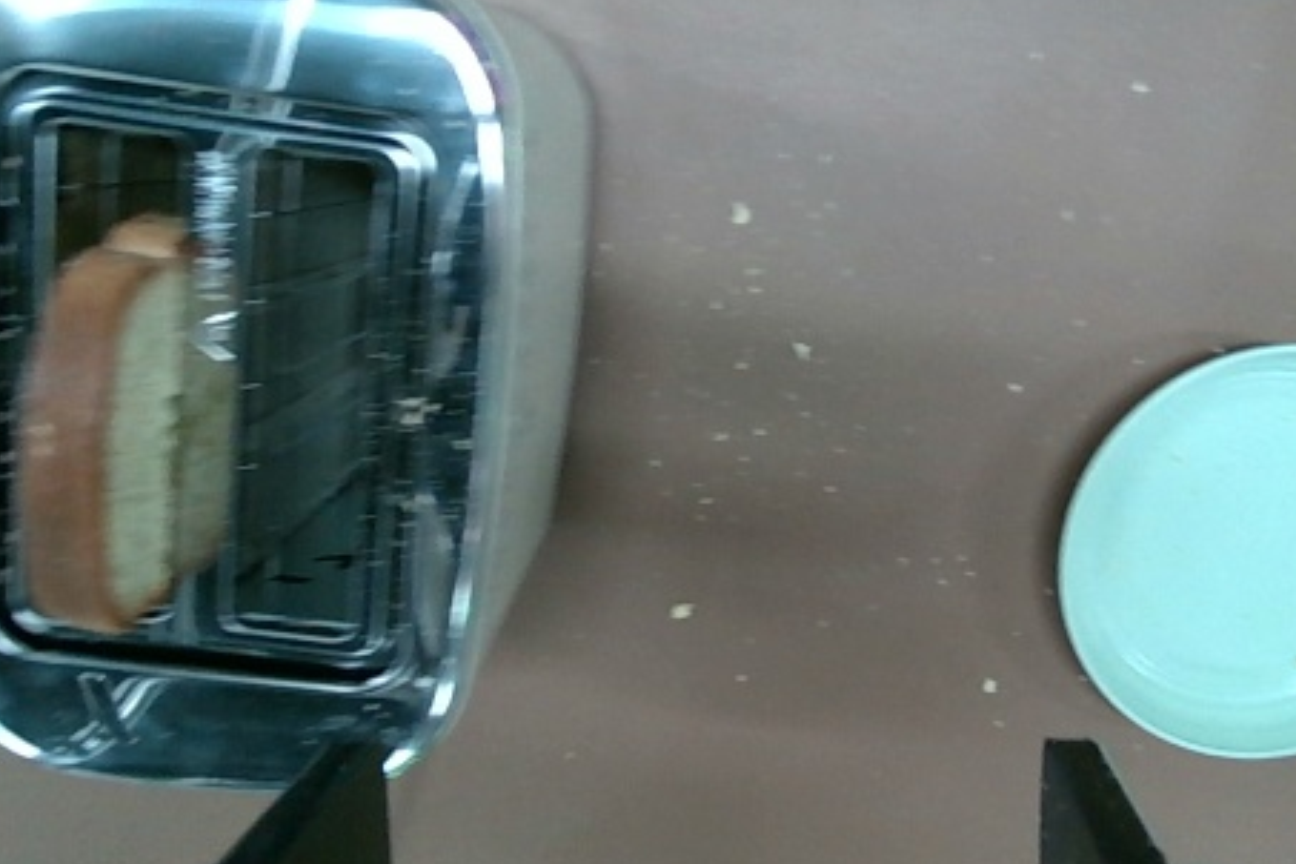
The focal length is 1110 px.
Query: How long is the bread slice, as best you can tell (cm)? Tell me briefly.
Result: 10.7 centimetres.
